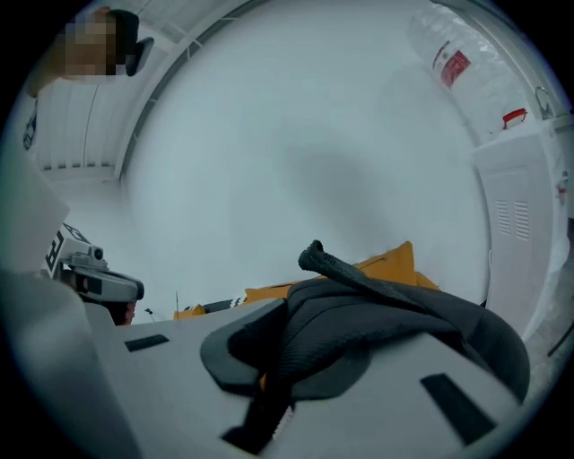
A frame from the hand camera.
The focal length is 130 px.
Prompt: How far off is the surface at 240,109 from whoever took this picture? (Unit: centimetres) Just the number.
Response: 53.4

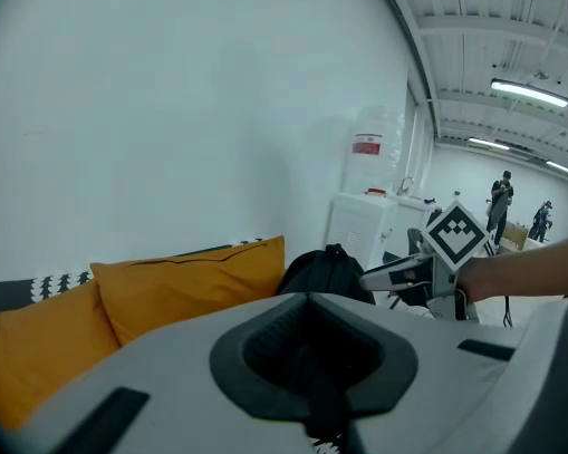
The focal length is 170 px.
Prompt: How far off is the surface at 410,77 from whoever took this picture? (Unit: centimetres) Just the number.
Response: 162.0

